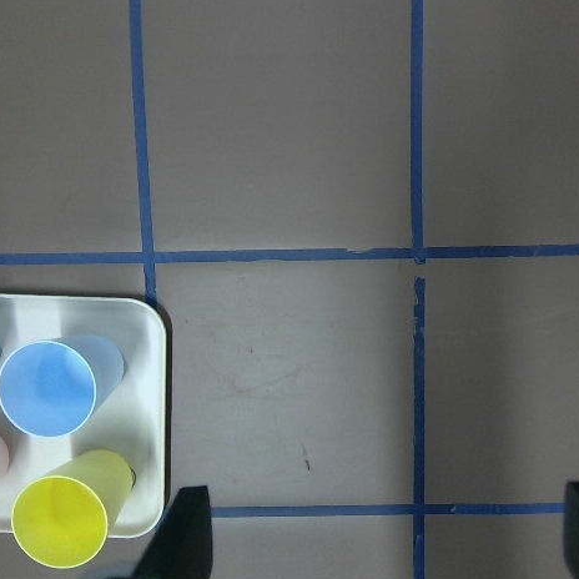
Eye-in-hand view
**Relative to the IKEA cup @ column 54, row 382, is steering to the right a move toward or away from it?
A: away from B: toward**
A

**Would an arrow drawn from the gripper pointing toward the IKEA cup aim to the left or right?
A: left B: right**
A

